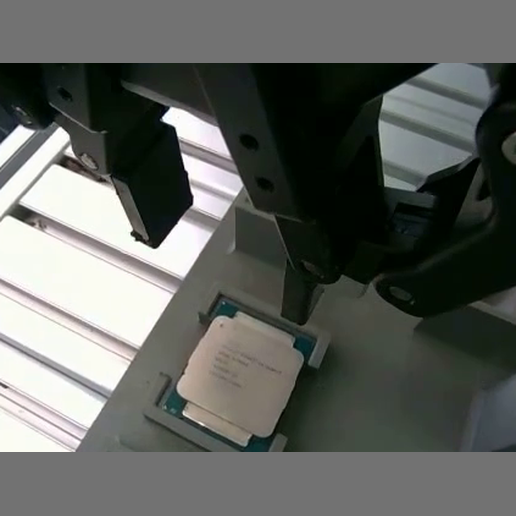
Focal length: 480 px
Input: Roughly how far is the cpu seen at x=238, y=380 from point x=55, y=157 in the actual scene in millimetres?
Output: roughly 172 mm
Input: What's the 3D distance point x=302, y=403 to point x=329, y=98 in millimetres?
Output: roughly 160 mm
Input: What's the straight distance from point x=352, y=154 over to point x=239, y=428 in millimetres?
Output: roughly 129 mm
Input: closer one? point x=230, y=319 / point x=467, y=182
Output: point x=467, y=182
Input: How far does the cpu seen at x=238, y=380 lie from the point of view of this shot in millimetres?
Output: roughly 197 mm
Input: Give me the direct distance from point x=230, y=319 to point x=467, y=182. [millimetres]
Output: roughly 134 mm
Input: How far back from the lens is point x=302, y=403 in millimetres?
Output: roughly 208 mm
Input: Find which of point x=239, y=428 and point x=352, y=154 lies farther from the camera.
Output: point x=239, y=428
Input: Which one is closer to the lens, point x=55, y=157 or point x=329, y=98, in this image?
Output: point x=329, y=98
